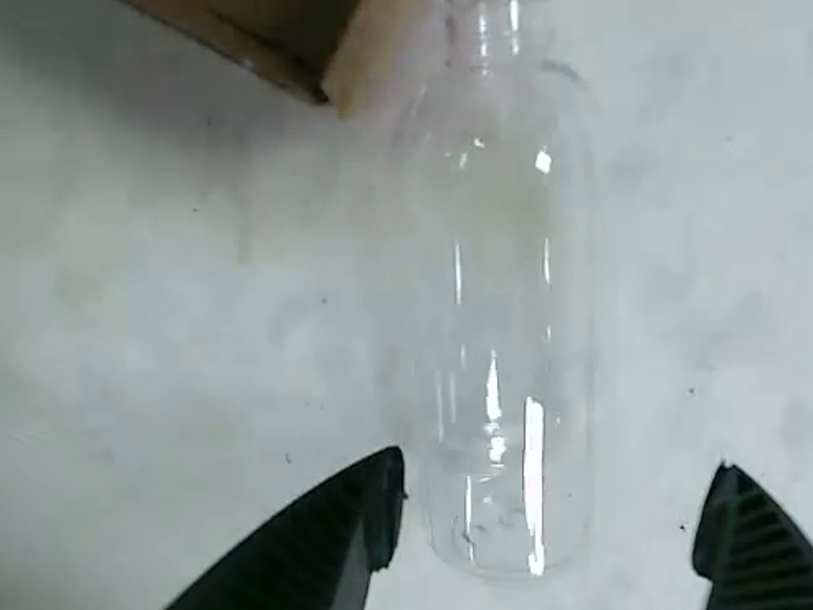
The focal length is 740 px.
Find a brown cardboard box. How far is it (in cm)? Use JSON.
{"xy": [314, 32], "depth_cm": 15.5}
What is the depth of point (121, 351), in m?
0.176
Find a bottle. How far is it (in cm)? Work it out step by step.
Location: (494, 214)
Edge pixels: (401, 288), (591, 290)
Apparent size = √((591 - 401)² + (290 - 288)²) = 190 px
Real size ≈ 4.5 cm
Distance = focal length · real size / apparent size = 740 · 4.5 / 190 = 17.5 cm
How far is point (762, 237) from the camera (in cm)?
17.4
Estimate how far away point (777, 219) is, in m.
0.173
